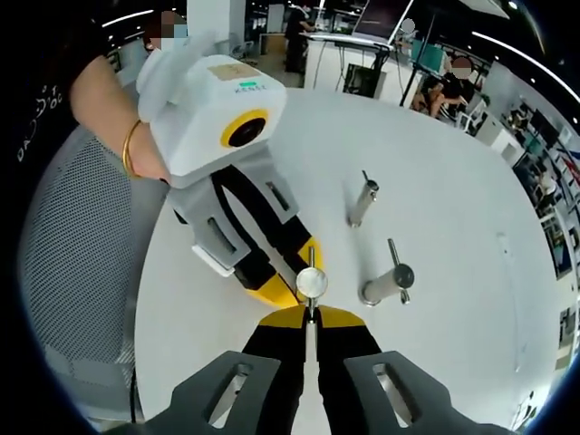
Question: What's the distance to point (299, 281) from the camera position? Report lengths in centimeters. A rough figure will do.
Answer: 12 centimeters from the camera.

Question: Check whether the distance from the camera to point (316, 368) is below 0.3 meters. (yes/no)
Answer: Yes.

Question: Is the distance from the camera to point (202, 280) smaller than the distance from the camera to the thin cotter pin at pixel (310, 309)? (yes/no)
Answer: No.

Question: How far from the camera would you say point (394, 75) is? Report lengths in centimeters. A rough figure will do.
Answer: Close to 132 centimeters.

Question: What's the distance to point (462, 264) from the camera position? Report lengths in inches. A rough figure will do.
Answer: 8 inches or so.

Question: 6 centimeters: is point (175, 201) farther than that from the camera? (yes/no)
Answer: Yes.

